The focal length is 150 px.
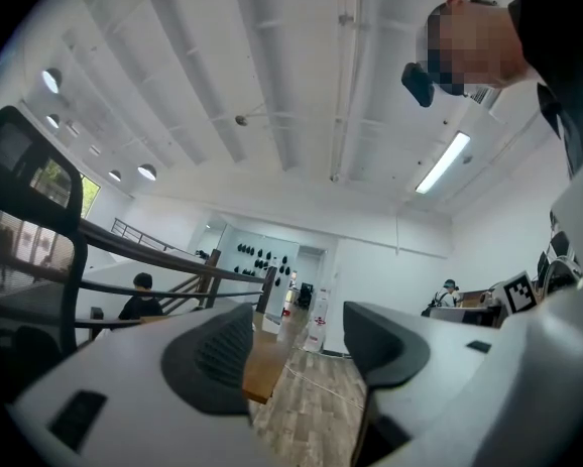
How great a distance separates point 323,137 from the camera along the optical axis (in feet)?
8.223

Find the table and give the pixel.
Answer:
(265, 368)

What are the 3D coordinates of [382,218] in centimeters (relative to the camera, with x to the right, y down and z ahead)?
(187.0, -30.5, 279.0)

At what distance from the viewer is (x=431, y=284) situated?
2188 mm

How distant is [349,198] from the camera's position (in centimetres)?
305.3

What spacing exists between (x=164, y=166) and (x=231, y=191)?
11.361ft

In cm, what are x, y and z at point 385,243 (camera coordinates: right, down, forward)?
(180.9, 20.4, 260.5)

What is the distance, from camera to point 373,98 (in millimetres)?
1520

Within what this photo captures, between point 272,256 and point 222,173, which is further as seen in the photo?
point 272,256

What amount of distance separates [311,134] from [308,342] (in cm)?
379.3

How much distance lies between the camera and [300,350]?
216.4 centimetres

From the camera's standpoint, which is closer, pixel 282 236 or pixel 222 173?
pixel 222 173

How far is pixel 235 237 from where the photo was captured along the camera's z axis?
5.216 m

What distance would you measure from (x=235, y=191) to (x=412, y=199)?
4.082 meters

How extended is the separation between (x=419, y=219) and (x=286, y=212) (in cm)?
288.6

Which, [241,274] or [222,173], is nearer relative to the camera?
[241,274]

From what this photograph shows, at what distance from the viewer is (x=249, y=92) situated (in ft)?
6.552

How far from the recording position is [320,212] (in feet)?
9.939
